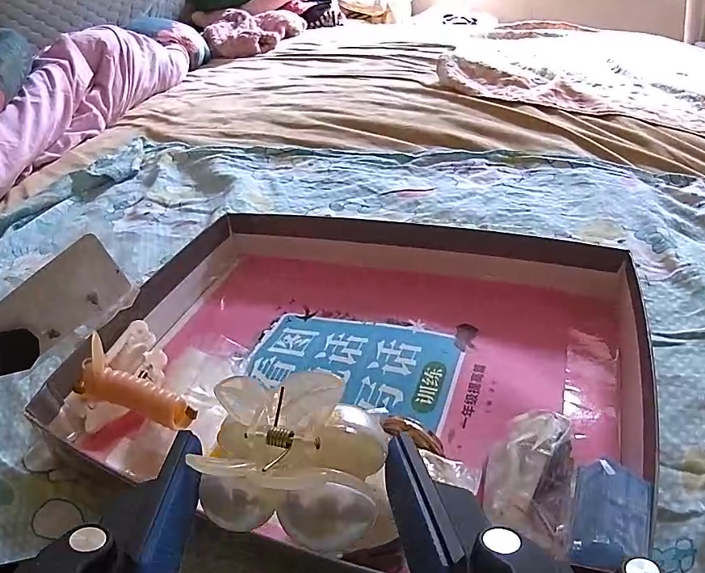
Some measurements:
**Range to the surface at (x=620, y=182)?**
427 millimetres

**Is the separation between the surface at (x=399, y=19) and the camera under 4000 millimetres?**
yep

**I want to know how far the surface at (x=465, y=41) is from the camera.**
1141 millimetres

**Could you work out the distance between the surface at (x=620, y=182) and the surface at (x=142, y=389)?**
446 millimetres

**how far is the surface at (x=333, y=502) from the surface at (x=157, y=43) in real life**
1331 millimetres

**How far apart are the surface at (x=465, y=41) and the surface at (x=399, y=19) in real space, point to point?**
1283 millimetres

